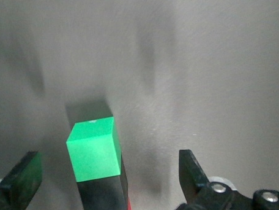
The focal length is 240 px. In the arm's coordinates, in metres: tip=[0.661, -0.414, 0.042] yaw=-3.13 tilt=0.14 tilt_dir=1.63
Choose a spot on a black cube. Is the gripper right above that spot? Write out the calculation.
Black cube: pixel (105, 197)
Going straight down, the gripper lands at: (110, 166)
Offset right in the picture ~ -0.004 m
Offset up in the picture ~ -0.023 m
Picture right, in the arm's axes = (cos(yaw), sin(yaw)) = (cos(-3.13), sin(-3.13)) = (-1.000, -0.012)
Picture up, in the arm's axes = (-sin(yaw), cos(yaw)) = (0.012, -1.000)
Move = offset right * picture right + offset up * picture up = -0.004 * (-1.000, -0.012) + (-0.023) * (0.012, -1.000) = (0.004, 0.023) m
Target = tip + move = (0.661, -0.414) + (0.004, 0.023) = (0.665, -0.391) m
Distance to move = sqrt(0.004**2 + 0.023**2) = 0.023 m
Lined up (within 0.02 m)? 0.023 >= 0.02, so no
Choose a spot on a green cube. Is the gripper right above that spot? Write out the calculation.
Green cube: pixel (91, 148)
Going straight down, the gripper lands at: (110, 166)
Offset right in the picture ~ -0.012 m
Offset up in the picture ~ 0.014 m
Picture right, in the arm's axes = (cos(yaw), sin(yaw)) = (cos(-3.13), sin(-3.13)) = (-1.000, -0.012)
Picture up, in the arm's axes = (-sin(yaw), cos(yaw)) = (0.012, -1.000)
Move = offset right * picture right + offset up * picture up = -0.012 * (-1.000, -0.012) + 0.014 * (0.012, -1.000) = (0.012, -0.014) m
Target = tip + move = (0.661, -0.414) + (0.012, -0.014) = (0.673, -0.428) m
Distance to move = sqrt(0.012**2 + (-0.014)**2) = 0.018 m
Lined up (within 0.02 m)? 0.018 < 0.02, so yes
